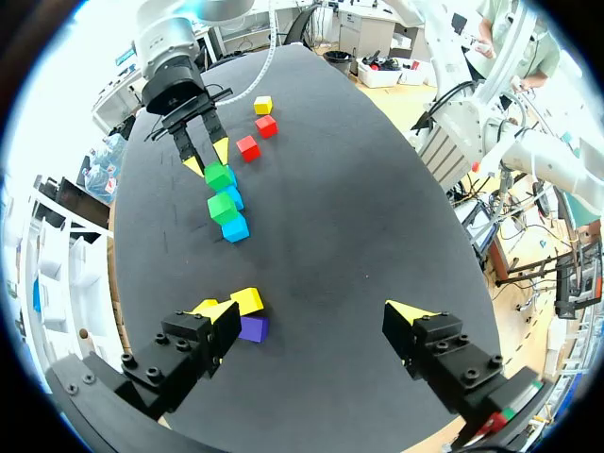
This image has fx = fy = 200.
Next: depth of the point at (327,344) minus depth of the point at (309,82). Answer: Approximately -0.17 metres
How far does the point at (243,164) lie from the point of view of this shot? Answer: Approximately 0.33 metres
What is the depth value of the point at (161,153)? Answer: Approximately 0.36 metres
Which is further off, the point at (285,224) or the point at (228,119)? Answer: The point at (228,119)
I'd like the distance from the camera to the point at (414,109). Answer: Approximately 1.43 metres
